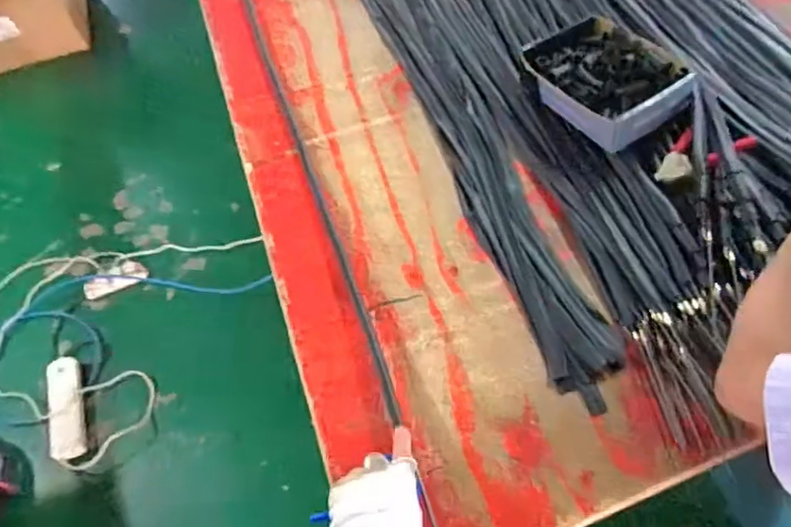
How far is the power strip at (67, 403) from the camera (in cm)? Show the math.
Opposite edges: (60, 356), (70, 463)
Physical size ≈ 29.1 cm
Apparent size = sqrt((70 - 60)^2 + (463 - 356)^2) = 107 px
Focal length ≈ 580 px
Depth = focal length * physical size / apparent size = 580 * 29.1 / 107 = 157.7 cm
